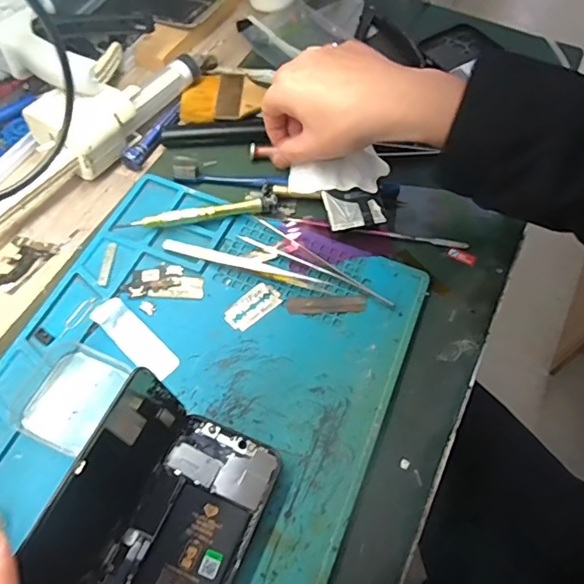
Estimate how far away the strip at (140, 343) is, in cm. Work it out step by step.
Opposite edges: (101, 303), (170, 374)
Real size across the view ≈ 6.7 cm
Size in pixels = √((170 - 101)² + (374 - 303)²) = 99 px
Focal length ≈ 520 px
Distance from the camera = focal length · real size / size in pixels = 520 · 6.7 / 99 = 35.2 cm
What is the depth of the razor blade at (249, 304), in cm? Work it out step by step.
Opposite edges: (228, 325), (275, 288)
Real size across the view ≈ 4.2 cm
Size in pixels = √((275 - 228)² + (325 - 288)²) = 60 px
Distance from the camera = focal length · real size / size in pixels = 520 · 4.2 / 60 = 36.4 cm
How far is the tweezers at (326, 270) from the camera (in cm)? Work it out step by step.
Opposite edges: (240, 236), (394, 307)
Real size across the view ≈ 12.5 cm
Size in pixels = √((394 - 240)² + (307 - 236)²) = 170 px
Distance from the camera = focal length · real size / size in pixels = 520 · 12.5 / 170 = 38.2 cm
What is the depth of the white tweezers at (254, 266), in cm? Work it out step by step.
Opposite edges: (163, 242), (325, 285)
Real size across the view ≈ 12.5 cm
Size in pixels = √((325 - 163)² + (285 - 242)²) = 168 px
Distance from the camera = focal length · real size / size in pixels = 520 · 12.5 / 168 = 38.7 cm
